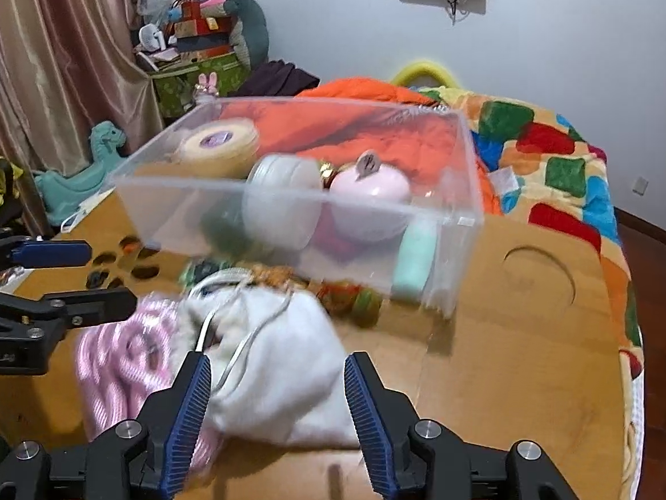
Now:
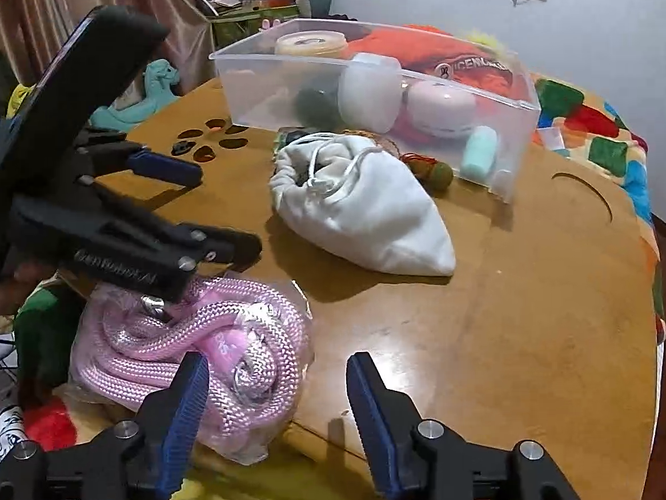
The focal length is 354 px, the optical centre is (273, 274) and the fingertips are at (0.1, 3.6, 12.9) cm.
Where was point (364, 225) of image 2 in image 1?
[258, 417]
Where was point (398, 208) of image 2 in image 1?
[298, 392]
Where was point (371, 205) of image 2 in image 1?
[263, 397]
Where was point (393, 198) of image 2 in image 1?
[291, 382]
